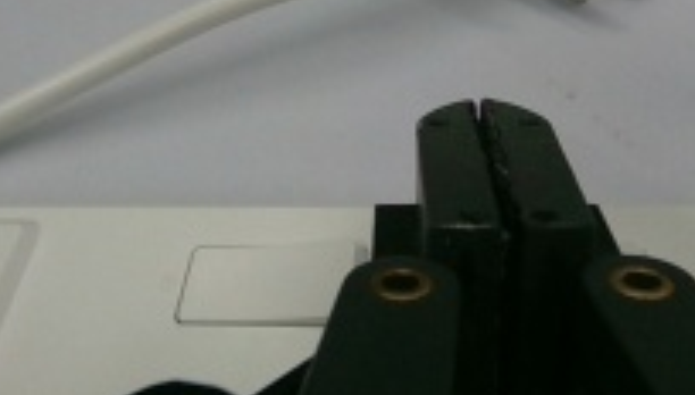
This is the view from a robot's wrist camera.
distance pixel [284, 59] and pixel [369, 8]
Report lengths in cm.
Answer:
2.7 cm
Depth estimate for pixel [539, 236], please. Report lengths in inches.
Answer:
2.9 in
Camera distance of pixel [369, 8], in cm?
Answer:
19.2 cm
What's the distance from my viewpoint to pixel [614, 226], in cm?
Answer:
11.2 cm
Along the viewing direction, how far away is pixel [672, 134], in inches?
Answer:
6.1 in
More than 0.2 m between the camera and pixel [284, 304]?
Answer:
nope
